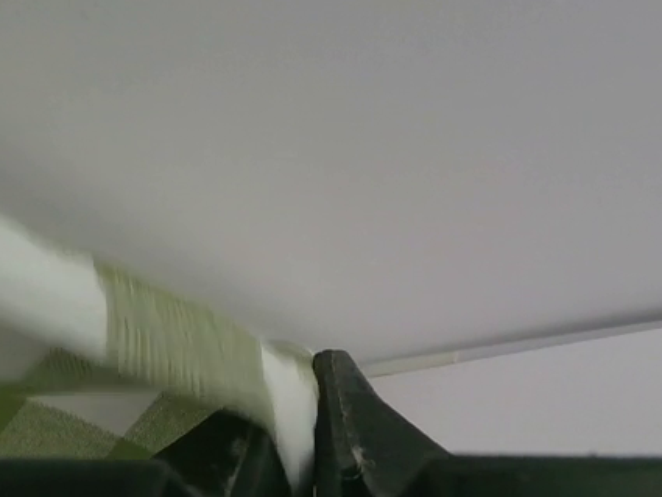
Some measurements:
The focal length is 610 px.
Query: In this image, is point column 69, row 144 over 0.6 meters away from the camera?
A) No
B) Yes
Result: A
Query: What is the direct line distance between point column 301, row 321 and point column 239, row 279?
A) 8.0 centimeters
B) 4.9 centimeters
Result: A
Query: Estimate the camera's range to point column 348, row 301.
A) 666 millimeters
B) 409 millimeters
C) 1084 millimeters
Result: B
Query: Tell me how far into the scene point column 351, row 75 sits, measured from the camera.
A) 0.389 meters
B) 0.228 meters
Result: B
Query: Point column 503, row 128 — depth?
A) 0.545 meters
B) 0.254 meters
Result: B
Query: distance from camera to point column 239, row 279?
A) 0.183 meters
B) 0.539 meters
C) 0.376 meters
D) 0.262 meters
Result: C
